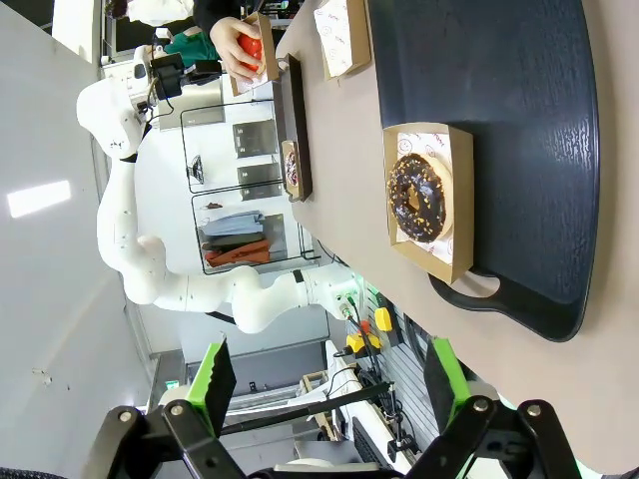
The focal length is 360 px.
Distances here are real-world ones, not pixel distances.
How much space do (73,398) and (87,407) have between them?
23.6 centimetres

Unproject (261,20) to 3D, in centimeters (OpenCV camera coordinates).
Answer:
(-11.1, -40.0, 54.5)

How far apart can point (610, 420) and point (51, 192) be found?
346.3 centimetres

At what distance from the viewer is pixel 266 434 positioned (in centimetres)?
339.7

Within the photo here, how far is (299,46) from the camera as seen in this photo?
794 millimetres

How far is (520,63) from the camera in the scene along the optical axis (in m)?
0.22

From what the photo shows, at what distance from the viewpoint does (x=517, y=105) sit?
0.23 meters

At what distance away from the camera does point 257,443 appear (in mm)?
3300

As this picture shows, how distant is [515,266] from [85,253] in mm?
3740

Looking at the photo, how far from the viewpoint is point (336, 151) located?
67.0 centimetres

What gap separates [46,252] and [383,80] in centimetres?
296.6

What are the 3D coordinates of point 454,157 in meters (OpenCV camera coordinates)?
(0.108, -0.075, 0.281)

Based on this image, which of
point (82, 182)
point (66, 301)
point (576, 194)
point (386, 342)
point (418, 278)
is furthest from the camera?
point (82, 182)

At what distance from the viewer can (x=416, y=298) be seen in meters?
0.46

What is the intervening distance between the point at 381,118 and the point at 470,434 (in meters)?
0.39

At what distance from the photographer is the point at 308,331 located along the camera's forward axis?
473.4cm

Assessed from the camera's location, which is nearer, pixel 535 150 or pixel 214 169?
pixel 535 150

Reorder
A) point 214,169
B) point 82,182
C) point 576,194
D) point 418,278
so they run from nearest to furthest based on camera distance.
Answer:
point 576,194 → point 418,278 → point 82,182 → point 214,169

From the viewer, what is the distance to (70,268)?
2.67m

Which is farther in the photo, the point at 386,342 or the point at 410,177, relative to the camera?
the point at 386,342

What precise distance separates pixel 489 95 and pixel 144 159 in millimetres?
4427

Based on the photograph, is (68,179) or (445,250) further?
(68,179)

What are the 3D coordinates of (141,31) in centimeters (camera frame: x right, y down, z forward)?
(-227.7, -269.6, 354.1)
